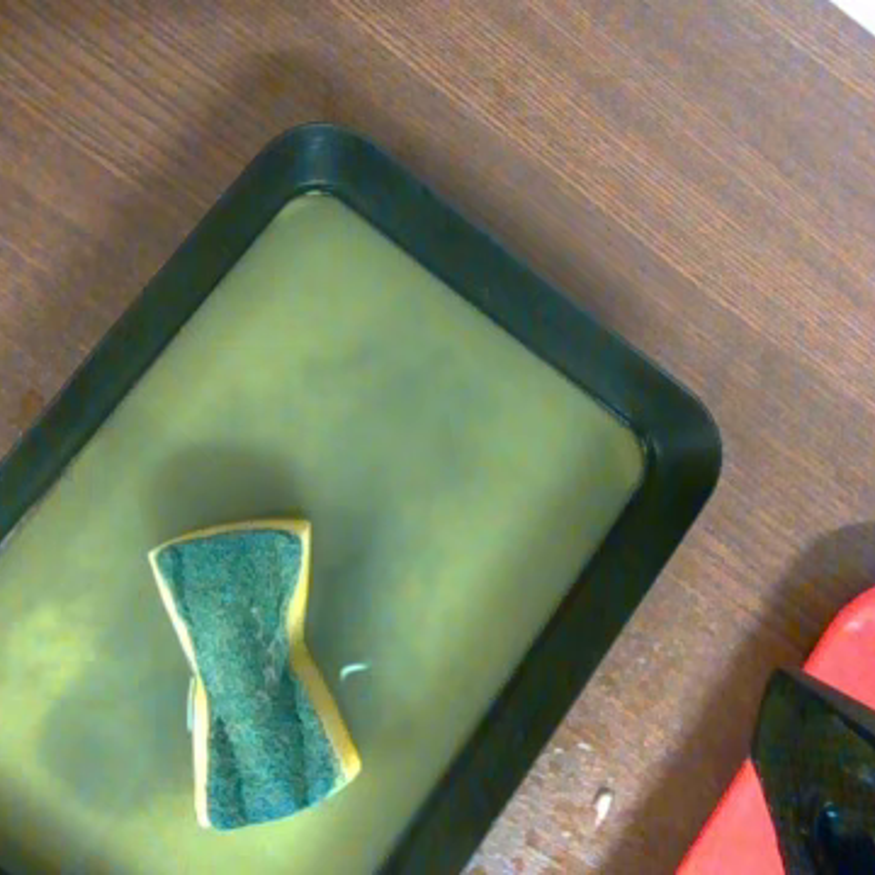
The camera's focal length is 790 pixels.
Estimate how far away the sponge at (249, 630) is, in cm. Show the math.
Physical size ≈ 9.3 cm
Opposite edges: (230, 527), (284, 816)
Size in the image = sqrt((284 - 230)^2 + (816 - 527)^2) = 294 px
Distance = focal length * physical size / size in the image = 790 * 9.3 / 294 = 25.0 cm
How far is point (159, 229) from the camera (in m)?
0.296
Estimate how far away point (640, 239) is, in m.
0.324
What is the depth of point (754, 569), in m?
0.313
